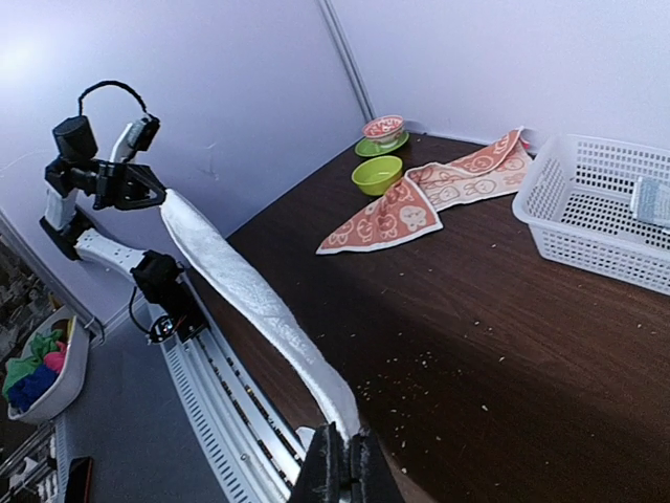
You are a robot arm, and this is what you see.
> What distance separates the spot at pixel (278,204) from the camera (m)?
0.910 meters
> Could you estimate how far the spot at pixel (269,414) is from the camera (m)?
0.463 meters
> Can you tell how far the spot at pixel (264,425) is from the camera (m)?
0.450 meters
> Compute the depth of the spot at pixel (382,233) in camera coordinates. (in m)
0.661 meters
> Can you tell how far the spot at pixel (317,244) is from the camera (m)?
0.721 meters
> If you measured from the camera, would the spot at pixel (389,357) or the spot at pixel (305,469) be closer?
the spot at pixel (305,469)
